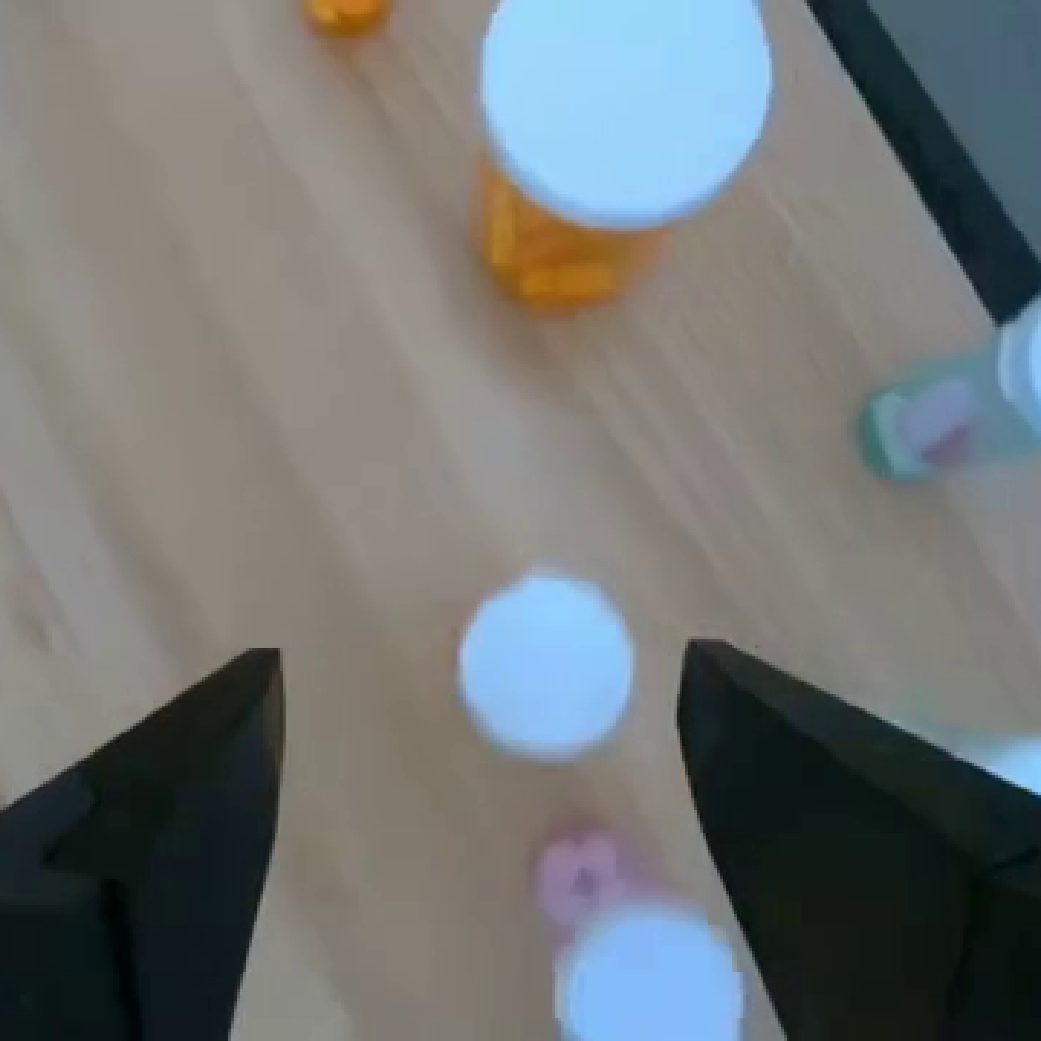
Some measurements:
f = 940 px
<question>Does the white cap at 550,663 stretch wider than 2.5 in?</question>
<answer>No.</answer>
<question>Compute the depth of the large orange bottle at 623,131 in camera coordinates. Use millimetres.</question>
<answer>143 mm, roughly.</answer>
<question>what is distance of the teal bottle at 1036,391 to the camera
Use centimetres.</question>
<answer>About 14.6 cm from the camera.</answer>
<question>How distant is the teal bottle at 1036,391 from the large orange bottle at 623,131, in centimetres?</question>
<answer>Straight line: 7.7 cm.</answer>
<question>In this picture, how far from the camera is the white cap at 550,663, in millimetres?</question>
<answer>Around 141 mm.</answer>
